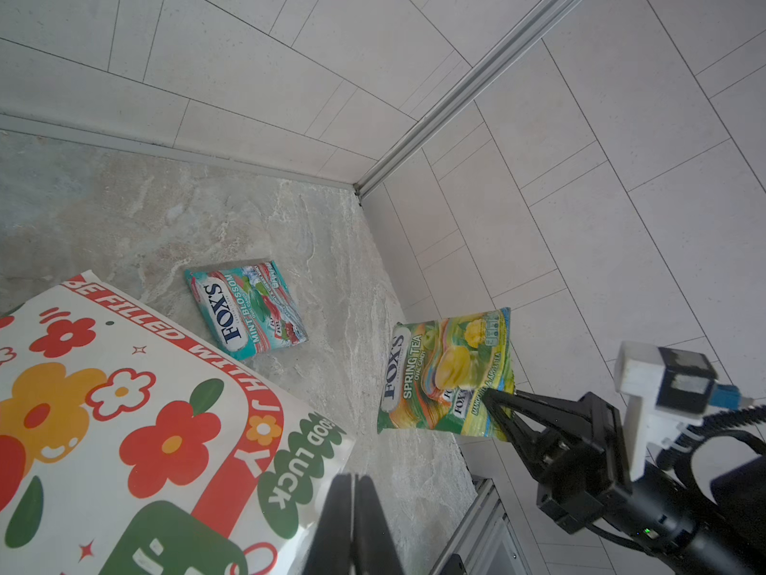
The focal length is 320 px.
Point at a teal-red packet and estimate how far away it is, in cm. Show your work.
Pixel: (245, 300)
Edge pixels: (231, 269), (266, 351)
Apparent size = √((266 − 231)² + (351 − 269)²) = 89 px
Real size ≈ 12.6 cm
Distance = focal length × real size ÷ apparent size = 320 × 12.6 ÷ 89 = 45.3 cm
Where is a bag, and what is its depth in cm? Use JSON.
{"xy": [101, 450], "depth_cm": 16.2}
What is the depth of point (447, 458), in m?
0.66
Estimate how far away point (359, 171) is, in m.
0.80
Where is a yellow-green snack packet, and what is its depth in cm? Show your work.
Pixel: (449, 358)
Edge pixels: (387, 366), (512, 373)
Apparent size = √((512 − 387)² + (373 − 366)²) = 125 px
Real size ≈ 14.4 cm
Distance = focal length × real size ÷ apparent size = 320 × 14.4 ÷ 125 = 36.9 cm
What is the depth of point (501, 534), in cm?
67.5
